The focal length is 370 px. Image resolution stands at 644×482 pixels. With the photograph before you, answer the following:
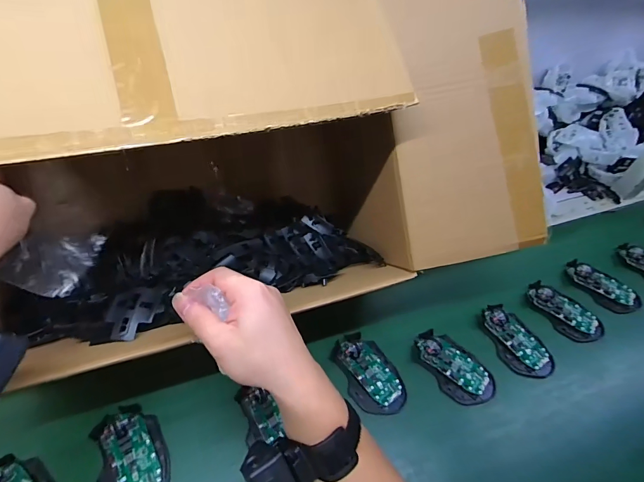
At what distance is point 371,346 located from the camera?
1.741ft

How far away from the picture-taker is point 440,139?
1.732 feet

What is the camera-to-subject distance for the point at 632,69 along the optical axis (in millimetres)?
856

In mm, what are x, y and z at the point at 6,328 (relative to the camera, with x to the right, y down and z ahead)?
(-390, 108, 441)

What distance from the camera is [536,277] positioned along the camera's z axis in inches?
25.14

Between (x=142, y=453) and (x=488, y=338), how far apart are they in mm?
490

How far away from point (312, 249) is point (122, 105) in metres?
0.279

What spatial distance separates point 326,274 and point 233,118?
227 mm

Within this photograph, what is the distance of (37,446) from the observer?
1.359ft

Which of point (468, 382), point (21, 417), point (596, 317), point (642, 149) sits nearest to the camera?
point (21, 417)

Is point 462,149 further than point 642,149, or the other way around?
point 642,149

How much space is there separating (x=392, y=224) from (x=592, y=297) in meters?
0.395

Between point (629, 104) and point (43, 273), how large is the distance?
114.4 cm

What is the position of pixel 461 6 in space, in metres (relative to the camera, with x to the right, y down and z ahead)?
(0.163, -0.276, 0.441)

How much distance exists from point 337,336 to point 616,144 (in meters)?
0.798

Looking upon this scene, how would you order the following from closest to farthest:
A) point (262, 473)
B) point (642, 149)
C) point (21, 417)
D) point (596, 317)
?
point (262, 473)
point (21, 417)
point (596, 317)
point (642, 149)

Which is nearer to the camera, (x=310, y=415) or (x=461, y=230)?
(x=310, y=415)

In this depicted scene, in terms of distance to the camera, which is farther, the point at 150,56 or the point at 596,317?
the point at 596,317

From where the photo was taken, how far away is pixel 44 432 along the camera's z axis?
1.376ft

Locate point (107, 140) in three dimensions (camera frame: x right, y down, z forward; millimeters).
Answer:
(-177, -83, 297)

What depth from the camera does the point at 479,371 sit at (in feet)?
1.715

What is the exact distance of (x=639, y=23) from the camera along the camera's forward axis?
2.785 ft

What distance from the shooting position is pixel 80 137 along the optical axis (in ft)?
0.952
